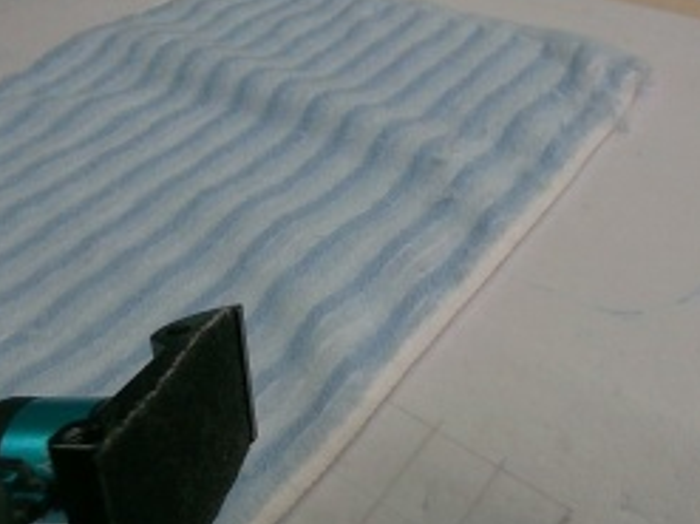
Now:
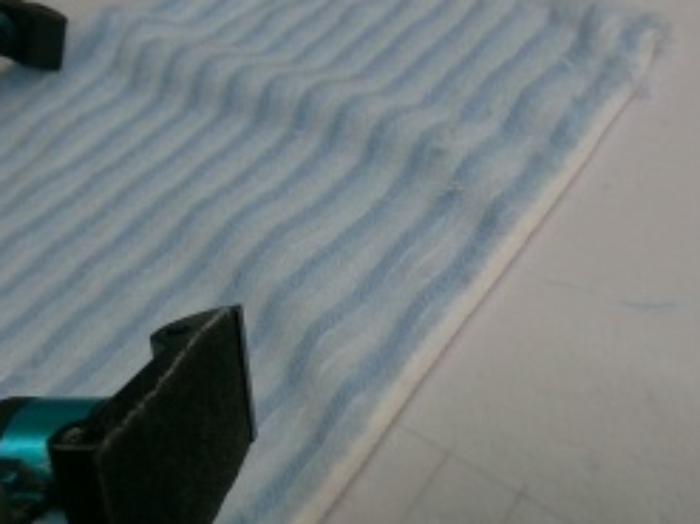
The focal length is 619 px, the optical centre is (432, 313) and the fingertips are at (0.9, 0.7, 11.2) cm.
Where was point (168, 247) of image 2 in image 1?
[174, 228]
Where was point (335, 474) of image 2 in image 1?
[331, 440]
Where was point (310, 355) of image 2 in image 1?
[311, 334]
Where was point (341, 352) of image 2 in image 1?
[340, 333]
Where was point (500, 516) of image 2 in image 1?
[480, 485]
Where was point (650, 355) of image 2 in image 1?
[619, 355]
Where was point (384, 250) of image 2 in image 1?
[382, 244]
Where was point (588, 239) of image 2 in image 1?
[569, 250]
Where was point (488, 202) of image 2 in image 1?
[481, 211]
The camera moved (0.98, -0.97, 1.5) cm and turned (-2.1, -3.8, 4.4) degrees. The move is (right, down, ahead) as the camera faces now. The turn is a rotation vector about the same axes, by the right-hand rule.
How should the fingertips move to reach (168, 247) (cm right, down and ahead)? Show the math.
Match in image 1: (174, 228)
Lens distortion: small
Without the rotation = (174, 228) rotated by (2.1, 3.8, -4.4) degrees = (213, 225)
Shift in x = 213 − 168 = 45 px
Pixels from centre = 213 − 432 = -219 px
Depth = (focal length × move right − pixels from centre × move ahead) ÷ shift = (619 × 0.98 − (-219) × 1.5) ÷ 45 = (606.62 − (-328.5)) ÷ 45 = 935.12 ÷ 45 = 20.8 cm
Right of the camera = (x − centre x) × depth ÷ focal length = (168 − 432) × 20.8 ÷ 619 = -8.9 cm
Down from the camera = (y − centre y) × depth ÷ focal length = (247 − 313) × 20.8 ÷ 619 = -2.2 cm
From the fingertips = (right, down, depth) − fingertips = (-8.9, -2.2, 20.8) − (0.9, 0.7, 11.2) = (-9.8, -2.9, 9.6) cm
Is that point where the fingertips would close? no
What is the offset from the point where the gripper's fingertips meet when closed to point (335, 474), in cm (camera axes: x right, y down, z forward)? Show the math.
Match in image 1: (331, 440)
Lens distortion: small
Without the rotation = (331, 440) rotated by (2.1, 3.8, -4.4) degrees = (382, 421)
Shift in y = 421 − 474 = -53 px
Pixels from centre = 421 − 313 = 108 px
Depth = (focal length × move down − pixels from centre × move ahead) ÷ shift = (619 × (-0.97) − 108 × 1.5) ÷ (-53) = (-600.43 − 162) ÷ (-53) = -762.43 ÷ (-53) = 14.4 cm
Right of the camera = (x − centre x) × depth ÷ focal length = (335 − 432) × 14.4 ÷ 619 = -2.3 cm
Down from the camera = (y − centre y) × depth ÷ focal length = (474 − 313) × 14.4 ÷ 619 = 3.7 cm
From the fingertips = (right, down, depth) − fingertips = (-2.3, 3.7, 14.4) − (0.9, 0.7, 11.2) = (-3.2, 3.0, 3.2) cm
Is that point where the fingertips would close? no
